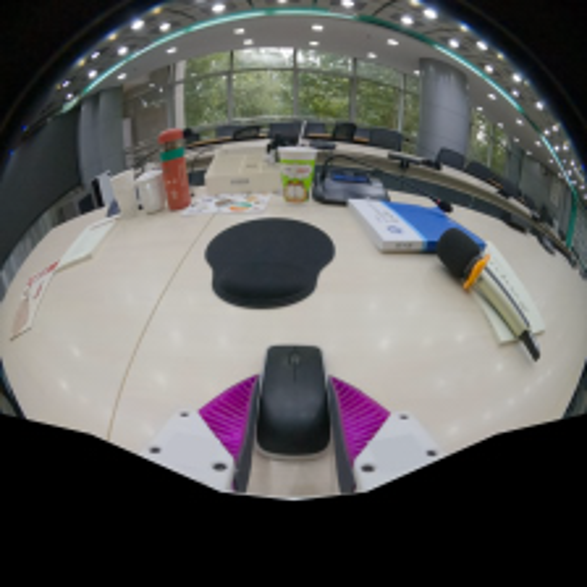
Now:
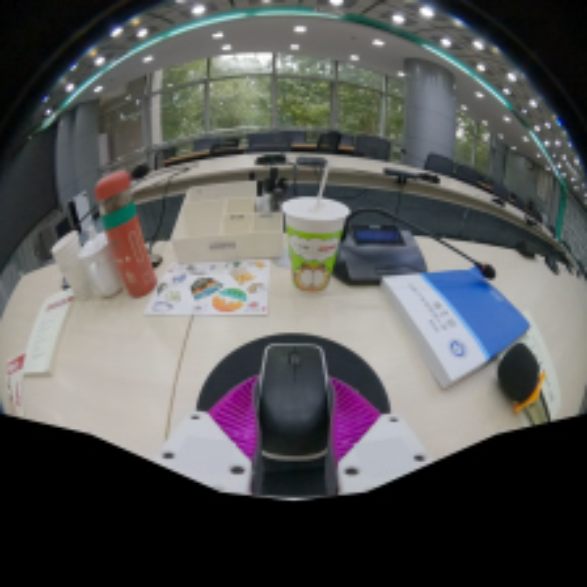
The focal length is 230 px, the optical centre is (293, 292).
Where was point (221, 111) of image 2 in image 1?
[244, 101]
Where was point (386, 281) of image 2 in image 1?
[350, 201]
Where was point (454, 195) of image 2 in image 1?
[456, 182]
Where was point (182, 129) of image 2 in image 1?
[205, 117]
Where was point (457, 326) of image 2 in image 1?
[399, 222]
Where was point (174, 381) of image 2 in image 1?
[196, 237]
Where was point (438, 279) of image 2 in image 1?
[397, 205]
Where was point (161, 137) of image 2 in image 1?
[184, 123]
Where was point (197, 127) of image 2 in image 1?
[220, 115]
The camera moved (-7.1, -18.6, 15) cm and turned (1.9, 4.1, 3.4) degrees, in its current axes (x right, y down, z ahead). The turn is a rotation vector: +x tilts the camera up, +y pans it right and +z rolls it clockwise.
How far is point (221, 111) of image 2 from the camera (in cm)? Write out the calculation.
Match in image 1: (244, 101)
Lens distortion: too large to triangulate
Depth by eye ≈ 333.7 cm
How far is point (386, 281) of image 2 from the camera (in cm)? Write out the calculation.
Match in image 1: (350, 201)
Lens distortion: too large to triangulate
Depth by eye ≈ 36.2 cm
